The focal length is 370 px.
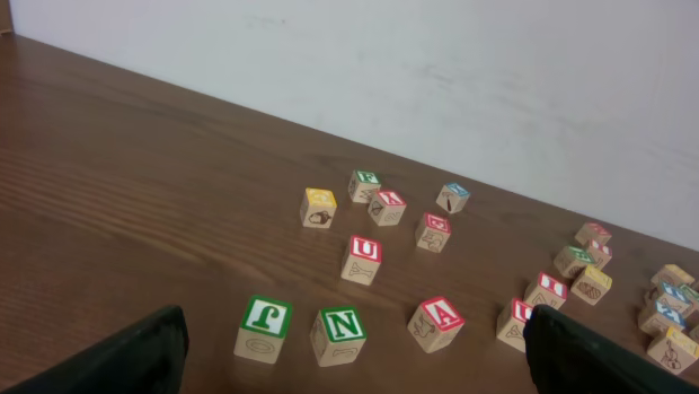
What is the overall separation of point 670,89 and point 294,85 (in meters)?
0.576

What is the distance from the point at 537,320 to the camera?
87 millimetres

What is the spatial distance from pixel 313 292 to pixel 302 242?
0.065 metres

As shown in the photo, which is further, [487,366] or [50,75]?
[50,75]

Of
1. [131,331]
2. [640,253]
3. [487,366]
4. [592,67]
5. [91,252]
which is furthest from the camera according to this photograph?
[640,253]

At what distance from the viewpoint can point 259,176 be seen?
448 mm

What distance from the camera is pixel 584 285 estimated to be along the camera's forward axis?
0.431 metres

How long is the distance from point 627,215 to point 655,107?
0.200 m

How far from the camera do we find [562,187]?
2.101 ft

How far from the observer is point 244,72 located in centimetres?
58.1

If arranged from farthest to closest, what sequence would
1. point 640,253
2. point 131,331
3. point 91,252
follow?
point 640,253, point 91,252, point 131,331

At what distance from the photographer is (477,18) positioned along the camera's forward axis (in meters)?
0.519

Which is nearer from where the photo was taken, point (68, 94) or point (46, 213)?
point (46, 213)

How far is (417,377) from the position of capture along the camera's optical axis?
0.282 meters

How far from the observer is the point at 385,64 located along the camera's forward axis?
1.835ft

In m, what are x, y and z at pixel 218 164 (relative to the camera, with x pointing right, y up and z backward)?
(-0.159, 0.040, -0.445)

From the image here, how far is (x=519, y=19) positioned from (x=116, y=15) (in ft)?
1.957

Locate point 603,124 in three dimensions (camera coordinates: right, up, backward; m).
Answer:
(0.409, 0.116, -0.581)

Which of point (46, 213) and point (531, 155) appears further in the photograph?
point (531, 155)

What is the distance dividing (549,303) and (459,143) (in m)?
0.310

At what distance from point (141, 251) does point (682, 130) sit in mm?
772

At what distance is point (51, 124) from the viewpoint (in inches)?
16.19

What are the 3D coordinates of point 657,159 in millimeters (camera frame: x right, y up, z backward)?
(515, 62, -602)
